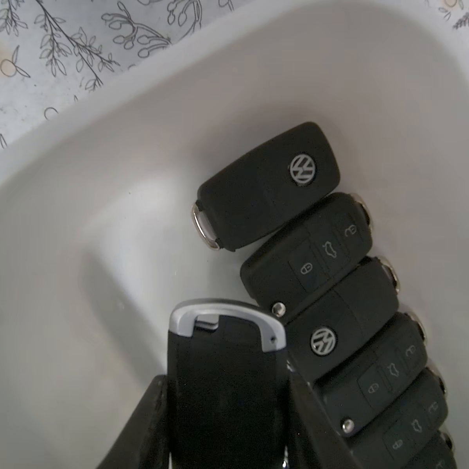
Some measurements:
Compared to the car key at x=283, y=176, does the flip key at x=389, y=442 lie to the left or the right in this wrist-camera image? Right.
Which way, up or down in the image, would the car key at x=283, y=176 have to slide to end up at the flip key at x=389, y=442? Down.
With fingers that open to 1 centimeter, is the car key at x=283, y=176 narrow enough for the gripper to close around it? No.
